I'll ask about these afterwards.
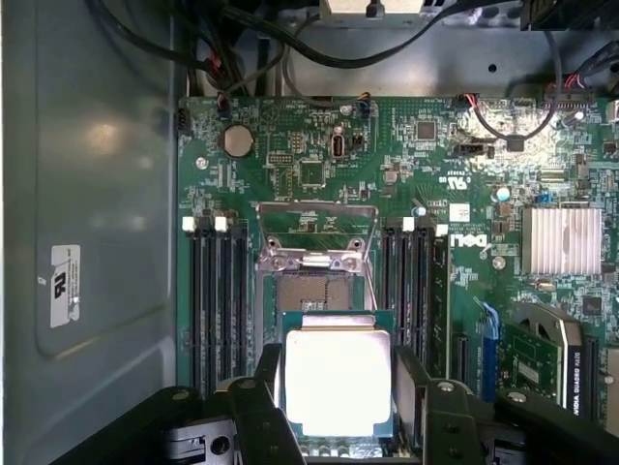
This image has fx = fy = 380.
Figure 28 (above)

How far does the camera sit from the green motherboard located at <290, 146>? about 25.1 centimetres
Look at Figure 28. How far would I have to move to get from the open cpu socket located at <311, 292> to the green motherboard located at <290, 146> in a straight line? about 9.6 centimetres
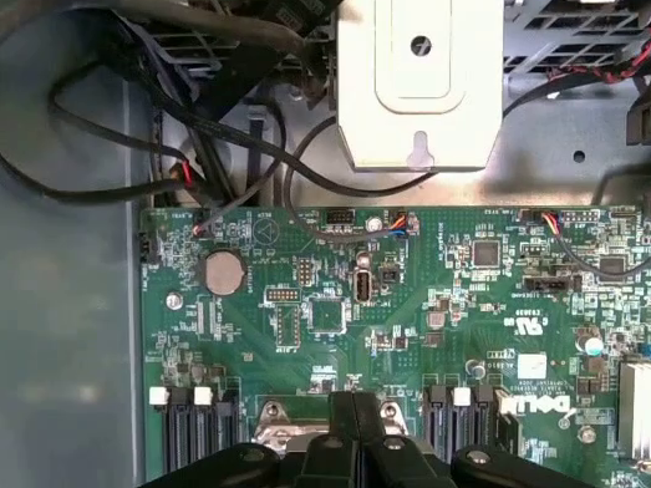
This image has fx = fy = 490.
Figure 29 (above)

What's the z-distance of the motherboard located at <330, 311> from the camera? about 23.1 centimetres
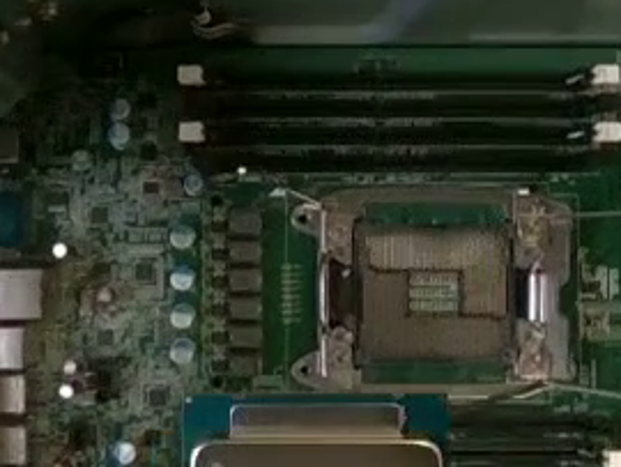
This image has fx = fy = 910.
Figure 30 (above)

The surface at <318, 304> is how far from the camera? about 33.2 centimetres
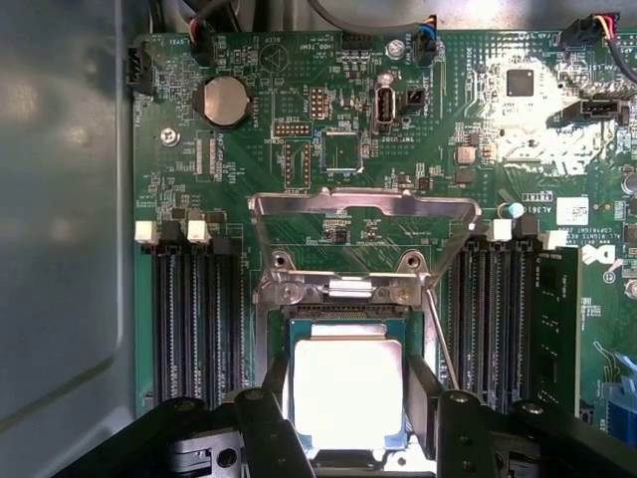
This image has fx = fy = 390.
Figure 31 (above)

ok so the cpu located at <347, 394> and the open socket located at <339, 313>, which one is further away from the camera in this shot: the open socket
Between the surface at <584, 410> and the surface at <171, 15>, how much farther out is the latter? about 2.5 centimetres
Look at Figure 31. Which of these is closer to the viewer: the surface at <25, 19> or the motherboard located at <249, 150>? the surface at <25, 19>
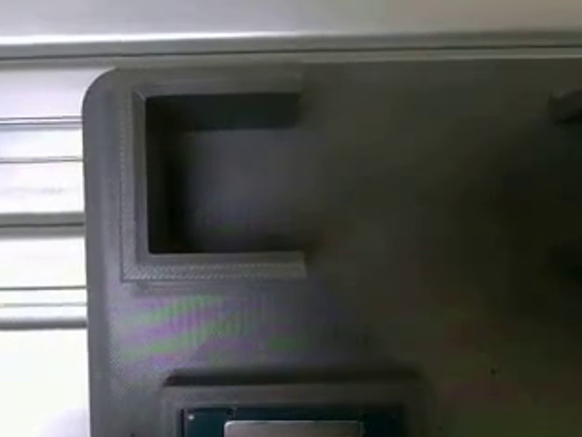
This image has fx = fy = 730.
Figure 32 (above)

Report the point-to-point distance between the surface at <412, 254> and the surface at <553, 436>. about 5.3 centimetres
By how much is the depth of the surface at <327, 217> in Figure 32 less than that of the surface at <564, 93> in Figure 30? 17.5 centimetres
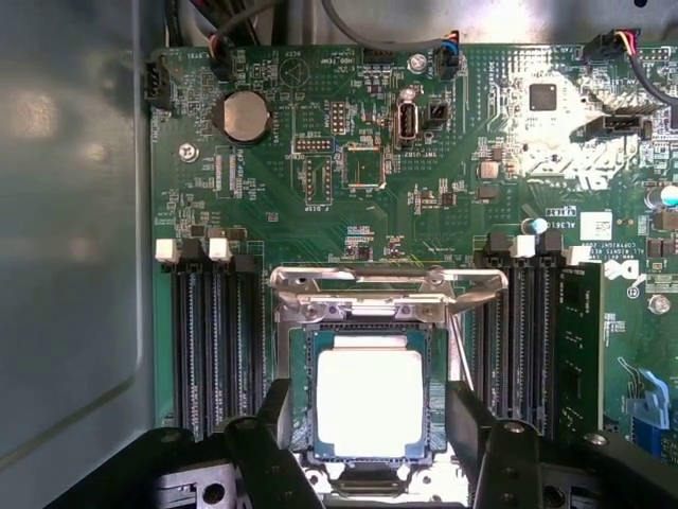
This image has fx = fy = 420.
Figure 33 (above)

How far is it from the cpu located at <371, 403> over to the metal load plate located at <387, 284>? about 4.8 centimetres
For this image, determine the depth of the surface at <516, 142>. about 17.1 centimetres
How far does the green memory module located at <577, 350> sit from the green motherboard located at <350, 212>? about 10.2 centimetres
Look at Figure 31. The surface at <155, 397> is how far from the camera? about 16.7 centimetres
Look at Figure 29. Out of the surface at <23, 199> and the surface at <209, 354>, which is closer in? the surface at <23, 199>
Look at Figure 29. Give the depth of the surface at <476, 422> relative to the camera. about 22.7 centimetres
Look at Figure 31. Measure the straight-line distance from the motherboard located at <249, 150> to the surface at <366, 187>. about 5.2 centimetres
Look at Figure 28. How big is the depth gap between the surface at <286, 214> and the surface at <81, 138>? about 9.8 centimetres
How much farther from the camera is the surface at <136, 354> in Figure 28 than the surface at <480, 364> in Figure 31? 4.3 centimetres
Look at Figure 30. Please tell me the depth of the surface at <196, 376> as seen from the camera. about 33.3 centimetres
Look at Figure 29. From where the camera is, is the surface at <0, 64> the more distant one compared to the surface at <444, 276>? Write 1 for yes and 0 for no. 0
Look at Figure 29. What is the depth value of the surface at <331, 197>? about 24.1 centimetres
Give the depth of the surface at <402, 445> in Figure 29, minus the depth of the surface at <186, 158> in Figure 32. -5.5 centimetres
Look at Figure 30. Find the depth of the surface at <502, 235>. about 33.6 centimetres
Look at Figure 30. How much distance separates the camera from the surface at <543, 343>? about 33.6 centimetres
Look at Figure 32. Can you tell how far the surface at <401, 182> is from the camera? about 16.7 centimetres
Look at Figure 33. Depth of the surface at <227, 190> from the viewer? about 17.4 centimetres
